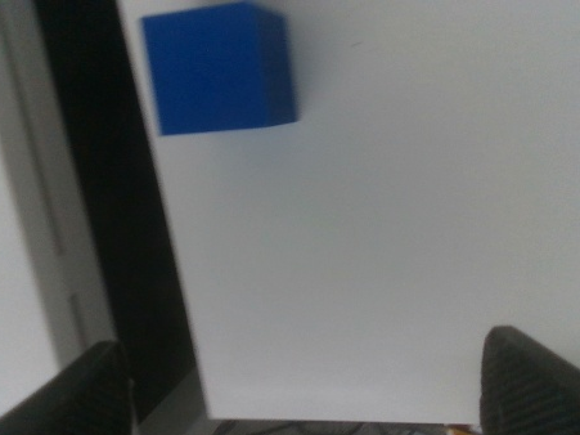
Report the distance the blue cube at pixel (217,68) lies ahead of the fingertips along the gripper's heading. Give it in m.
Answer: 0.141 m.
To line the hand up with the blue cube at pixel (217,68), how far left or right, and how far up or down (m)?
Answer: Shift it 0.034 m left and 0.045 m up.
